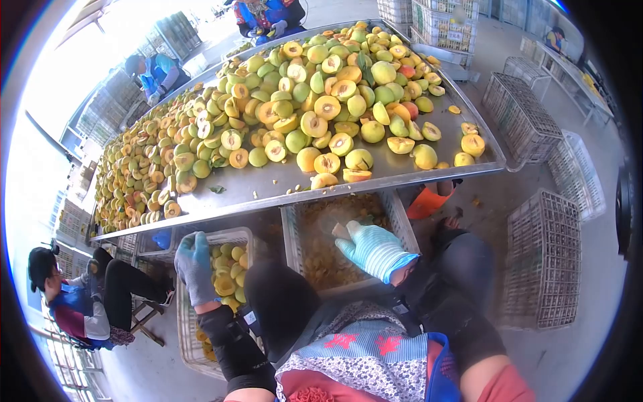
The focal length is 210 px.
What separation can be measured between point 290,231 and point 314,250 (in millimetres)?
110

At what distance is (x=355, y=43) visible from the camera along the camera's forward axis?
549mm

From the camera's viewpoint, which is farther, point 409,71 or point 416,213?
point 416,213

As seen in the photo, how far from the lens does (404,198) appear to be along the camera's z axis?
542 millimetres

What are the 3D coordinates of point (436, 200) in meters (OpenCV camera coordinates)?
(0.373, -0.025, 0.582)

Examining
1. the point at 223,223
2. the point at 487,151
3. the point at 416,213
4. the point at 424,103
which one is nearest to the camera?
the point at 487,151

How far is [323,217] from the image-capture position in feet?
2.576

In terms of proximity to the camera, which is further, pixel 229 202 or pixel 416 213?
pixel 416 213

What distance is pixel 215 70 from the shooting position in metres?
1.010

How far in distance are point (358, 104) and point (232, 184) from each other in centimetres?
39.8

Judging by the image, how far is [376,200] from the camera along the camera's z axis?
31.37 inches

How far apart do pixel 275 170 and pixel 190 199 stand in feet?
1.044

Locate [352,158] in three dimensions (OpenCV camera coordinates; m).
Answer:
(0.072, -0.111, 0.442)

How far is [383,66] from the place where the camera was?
43.0cm

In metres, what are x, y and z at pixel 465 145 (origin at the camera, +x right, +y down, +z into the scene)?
(0.345, -0.147, 0.379)

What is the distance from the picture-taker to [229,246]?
70.3 centimetres

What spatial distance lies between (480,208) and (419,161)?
572 millimetres

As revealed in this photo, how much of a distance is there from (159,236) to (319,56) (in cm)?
92.3

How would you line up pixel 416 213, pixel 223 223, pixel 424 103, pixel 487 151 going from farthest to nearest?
pixel 223 223 → pixel 416 213 → pixel 424 103 → pixel 487 151

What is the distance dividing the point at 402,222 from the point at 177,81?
6.572 ft

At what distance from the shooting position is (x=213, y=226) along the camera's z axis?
0.912 meters

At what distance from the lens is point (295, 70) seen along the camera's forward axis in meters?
0.465

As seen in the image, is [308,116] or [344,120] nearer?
[308,116]
